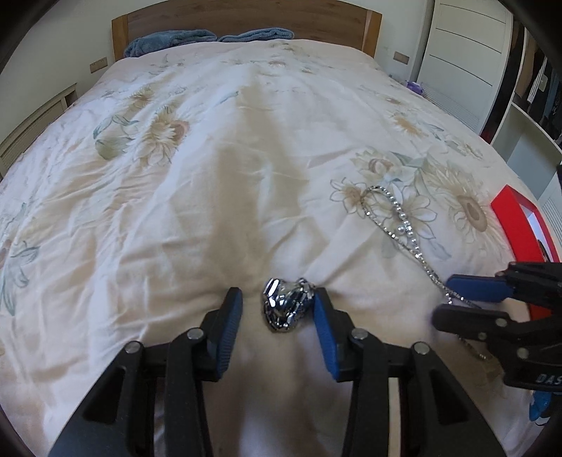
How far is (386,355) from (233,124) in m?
0.19

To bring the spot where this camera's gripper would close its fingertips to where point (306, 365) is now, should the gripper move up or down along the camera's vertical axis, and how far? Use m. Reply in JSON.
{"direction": "down", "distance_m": 0.028}

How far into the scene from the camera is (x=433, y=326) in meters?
0.10

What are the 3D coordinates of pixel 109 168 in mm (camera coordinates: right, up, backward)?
(-171, 69, -160)

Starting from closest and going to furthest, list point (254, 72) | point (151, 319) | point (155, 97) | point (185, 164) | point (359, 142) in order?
point (151, 319)
point (185, 164)
point (359, 142)
point (155, 97)
point (254, 72)

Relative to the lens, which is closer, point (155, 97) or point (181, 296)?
point (181, 296)

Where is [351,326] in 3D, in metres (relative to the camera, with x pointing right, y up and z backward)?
(0.032, -0.039, -0.084)

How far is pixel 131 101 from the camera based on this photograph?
27.1cm

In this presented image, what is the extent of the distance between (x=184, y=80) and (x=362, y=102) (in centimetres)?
39.7

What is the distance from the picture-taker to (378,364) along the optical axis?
0.195 feet

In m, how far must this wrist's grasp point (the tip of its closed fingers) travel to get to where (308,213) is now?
0.06

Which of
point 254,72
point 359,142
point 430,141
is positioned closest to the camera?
point 359,142

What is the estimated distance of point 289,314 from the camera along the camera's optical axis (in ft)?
0.33

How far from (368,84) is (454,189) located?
1.629 ft

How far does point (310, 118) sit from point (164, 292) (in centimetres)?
24.4

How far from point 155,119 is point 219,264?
0.24 metres

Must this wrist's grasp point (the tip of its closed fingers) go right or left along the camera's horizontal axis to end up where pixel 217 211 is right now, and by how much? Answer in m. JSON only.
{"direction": "left", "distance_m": 0.032}

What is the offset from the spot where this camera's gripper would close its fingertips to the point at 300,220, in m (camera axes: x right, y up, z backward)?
(0.015, 0.045, -0.008)

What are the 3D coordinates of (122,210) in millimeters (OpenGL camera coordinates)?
(-115, 20, -128)

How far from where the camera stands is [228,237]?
0.358 ft

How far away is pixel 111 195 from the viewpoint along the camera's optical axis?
0.14 meters

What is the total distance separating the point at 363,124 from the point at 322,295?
9.74 inches

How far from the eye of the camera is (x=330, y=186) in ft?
0.53

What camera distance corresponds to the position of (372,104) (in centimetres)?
31.7

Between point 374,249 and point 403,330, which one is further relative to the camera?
point 374,249

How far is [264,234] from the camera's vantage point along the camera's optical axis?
4.88 inches
